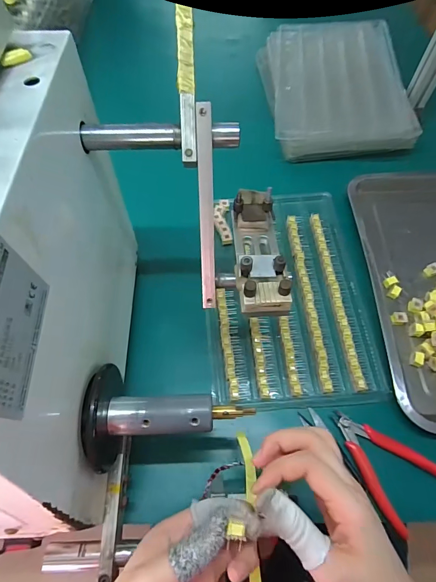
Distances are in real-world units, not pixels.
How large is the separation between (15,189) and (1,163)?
19mm

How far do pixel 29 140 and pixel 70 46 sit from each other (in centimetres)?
11.3

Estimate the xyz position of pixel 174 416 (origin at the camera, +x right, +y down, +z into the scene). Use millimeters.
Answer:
(-36, 103, 284)

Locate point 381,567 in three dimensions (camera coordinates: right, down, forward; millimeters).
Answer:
(103, 174, 217)

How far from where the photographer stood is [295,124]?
54.4cm

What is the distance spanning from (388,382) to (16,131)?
425 mm

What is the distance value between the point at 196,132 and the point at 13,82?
0.13 m

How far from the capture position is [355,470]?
0.36 meters

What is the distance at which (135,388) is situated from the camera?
39.2cm

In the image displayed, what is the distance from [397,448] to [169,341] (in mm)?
284

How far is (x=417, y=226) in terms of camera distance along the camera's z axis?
1.647 feet

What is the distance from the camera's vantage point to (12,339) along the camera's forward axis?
177 mm

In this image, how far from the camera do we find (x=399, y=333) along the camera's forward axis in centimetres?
43.3

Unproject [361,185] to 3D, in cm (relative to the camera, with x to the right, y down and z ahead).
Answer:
(21.8, -16.0, 52.1)

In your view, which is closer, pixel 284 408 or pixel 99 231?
pixel 99 231

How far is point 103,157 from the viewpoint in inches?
12.82

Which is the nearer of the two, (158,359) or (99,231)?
(99,231)

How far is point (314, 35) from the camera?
650 millimetres

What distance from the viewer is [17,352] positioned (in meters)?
0.18

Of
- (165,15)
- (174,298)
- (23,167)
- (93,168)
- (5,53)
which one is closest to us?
(23,167)

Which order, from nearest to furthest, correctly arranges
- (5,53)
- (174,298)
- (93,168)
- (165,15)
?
(5,53) → (93,168) → (174,298) → (165,15)

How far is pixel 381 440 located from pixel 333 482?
18.7cm

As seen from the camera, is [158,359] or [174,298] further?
[174,298]
